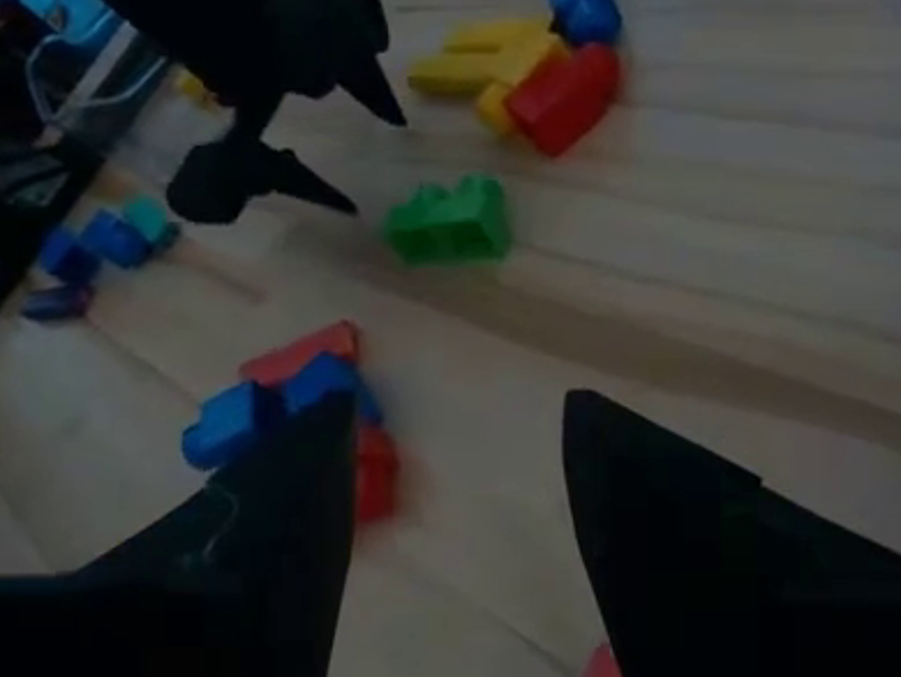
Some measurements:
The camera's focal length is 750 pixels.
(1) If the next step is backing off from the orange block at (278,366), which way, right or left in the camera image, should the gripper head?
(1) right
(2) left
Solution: 1
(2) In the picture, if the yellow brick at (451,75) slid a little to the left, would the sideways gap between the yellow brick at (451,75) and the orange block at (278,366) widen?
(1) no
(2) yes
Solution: 1
